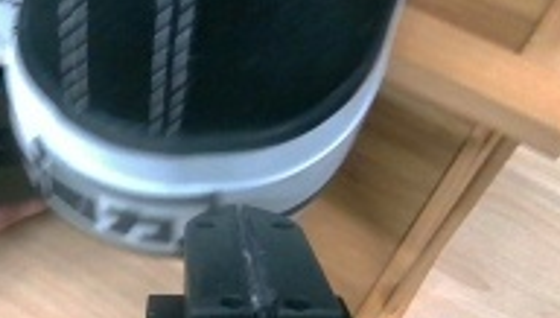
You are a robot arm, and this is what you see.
the spot at pixel column 135, row 144 distance from lens (centimetres)	13.8
camera-to-spot at pixel column 447, row 21 distance (centimetres)	19.9
camera-to-spot at pixel column 115, row 94 distance (centimetres)	13.4
the spot at pixel column 173, row 170 depth (from camera) (centimetres)	14.1
estimated depth of the spot at pixel column 278, row 231 (centimetres)	10.5
depth of the spot at pixel column 383, row 231 (centimetres)	37.0
camera-to-spot at pixel column 191, row 194 distance (centimetres)	14.4
